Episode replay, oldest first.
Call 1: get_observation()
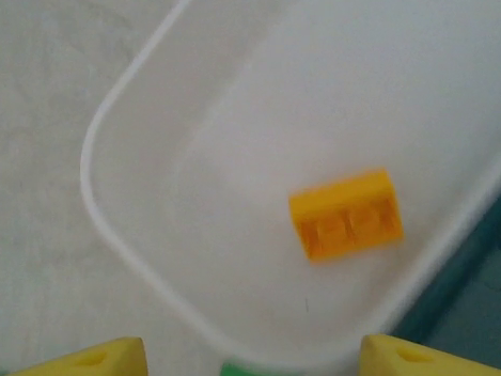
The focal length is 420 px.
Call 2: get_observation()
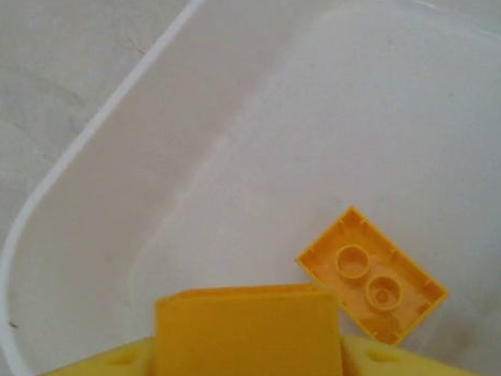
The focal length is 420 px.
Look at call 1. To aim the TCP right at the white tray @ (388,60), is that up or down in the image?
It's up.
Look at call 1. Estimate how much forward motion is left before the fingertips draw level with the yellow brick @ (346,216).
4.2 in more.
